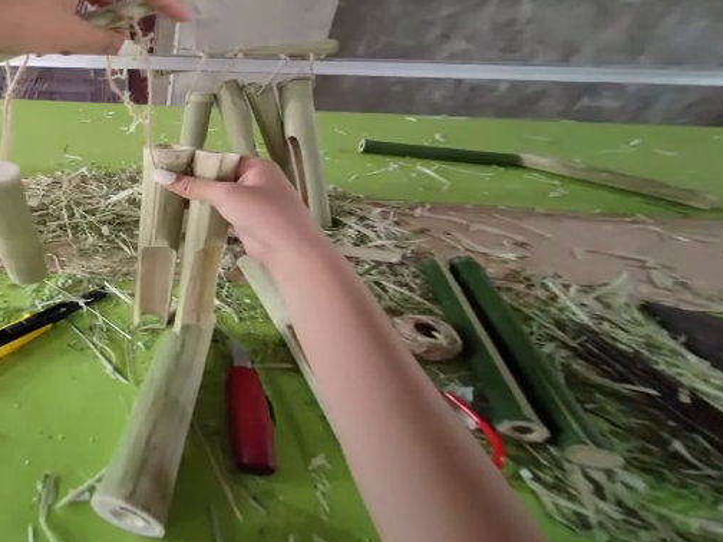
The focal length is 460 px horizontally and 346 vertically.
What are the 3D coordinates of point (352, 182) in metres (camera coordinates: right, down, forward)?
(0.003, -0.199, 0.900)

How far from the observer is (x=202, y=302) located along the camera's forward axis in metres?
0.39

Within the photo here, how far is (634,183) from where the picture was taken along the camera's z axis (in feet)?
3.92

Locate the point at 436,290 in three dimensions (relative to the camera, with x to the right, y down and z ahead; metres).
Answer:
(0.071, 0.023, 0.627)

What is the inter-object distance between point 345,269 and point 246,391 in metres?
0.18

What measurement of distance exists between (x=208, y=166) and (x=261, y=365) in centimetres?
24.6

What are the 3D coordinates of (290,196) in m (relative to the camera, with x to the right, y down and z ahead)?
(-0.034, -0.058, 0.307)

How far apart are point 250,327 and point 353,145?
29.63 inches

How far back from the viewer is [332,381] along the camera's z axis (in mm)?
325

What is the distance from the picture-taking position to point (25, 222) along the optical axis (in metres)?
0.29

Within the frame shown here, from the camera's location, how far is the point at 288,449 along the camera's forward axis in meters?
0.40

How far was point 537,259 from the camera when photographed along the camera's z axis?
79.8 cm

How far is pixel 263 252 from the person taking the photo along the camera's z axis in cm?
31.2

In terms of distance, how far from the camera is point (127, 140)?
89.7cm

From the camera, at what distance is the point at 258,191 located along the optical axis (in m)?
0.30
